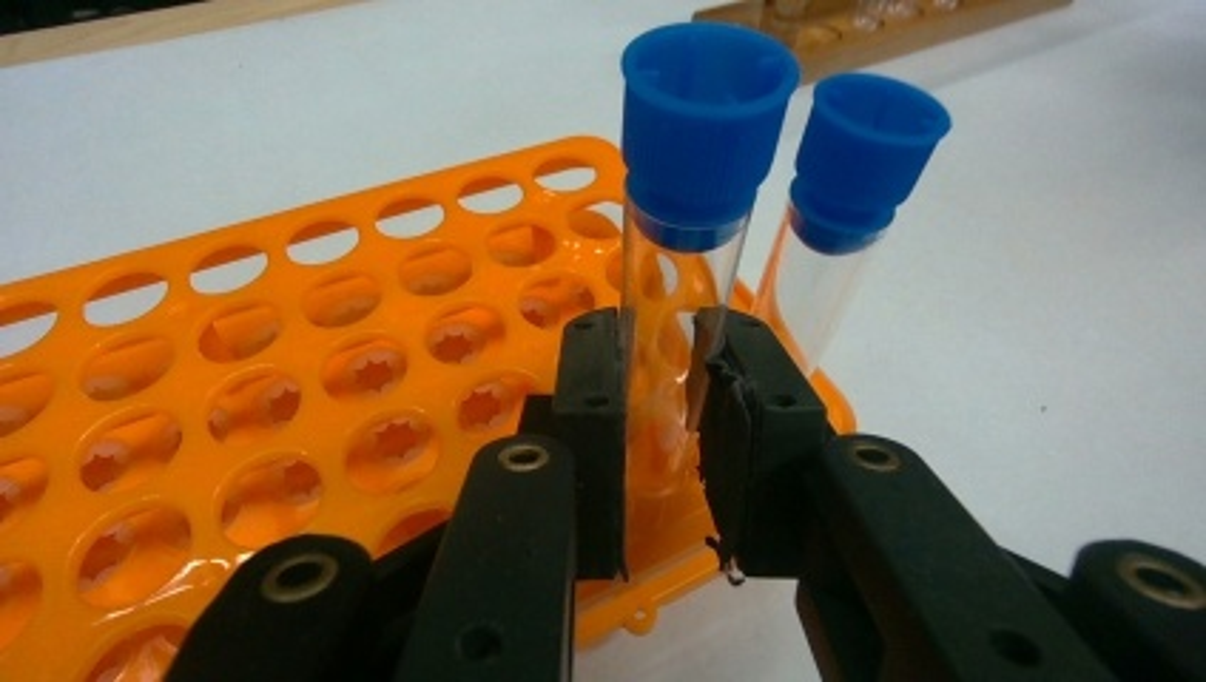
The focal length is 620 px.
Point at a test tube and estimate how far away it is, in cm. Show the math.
Position in the image: (877, 129)
Edges: (765, 318), (898, 80)
Apparent span = √((898 − 765)² + (318 − 80)²) = 273 px
True span ≈ 3.5 cm
Depth = focal length × true span ÷ apparent span = 620 × 3.5 ÷ 273 = 7.9 cm
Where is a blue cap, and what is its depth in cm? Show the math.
Position in the image: (709, 72)
Edges: (624, 137), (777, 137)
Apparent span = 777 − 624 = 153 px
True span ≈ 1.3 cm
Depth = focal length × true span ÷ apparent span = 620 × 1.3 ÷ 153 = 5.3 cm
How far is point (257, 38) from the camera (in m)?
0.327
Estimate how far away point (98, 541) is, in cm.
10.8
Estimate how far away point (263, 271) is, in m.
0.151
